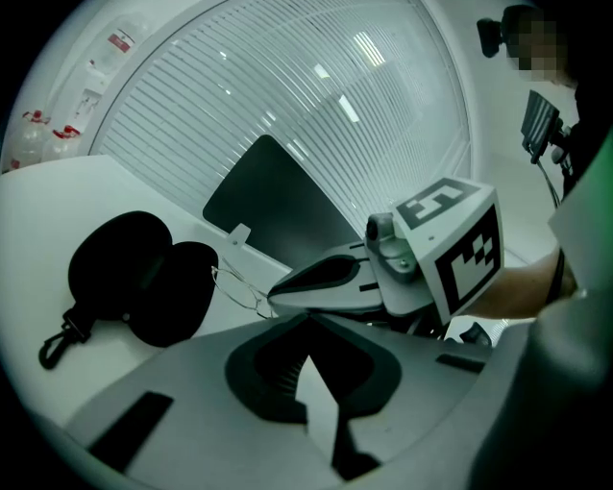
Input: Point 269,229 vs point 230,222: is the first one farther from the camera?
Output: yes
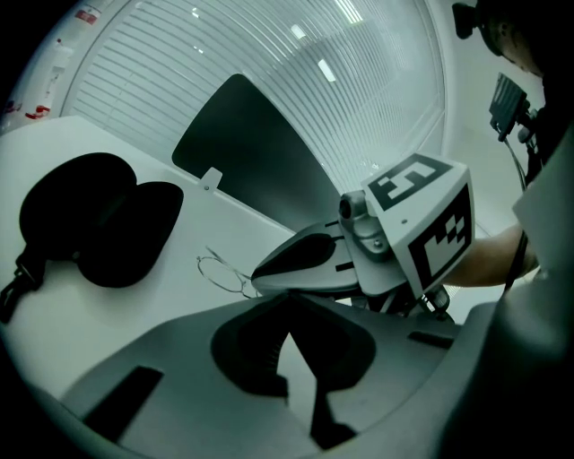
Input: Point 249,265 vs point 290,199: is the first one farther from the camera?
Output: no
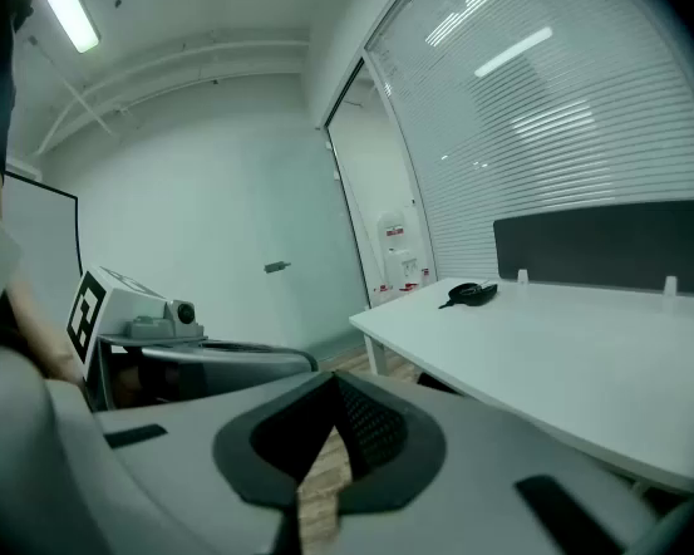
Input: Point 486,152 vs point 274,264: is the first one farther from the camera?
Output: no
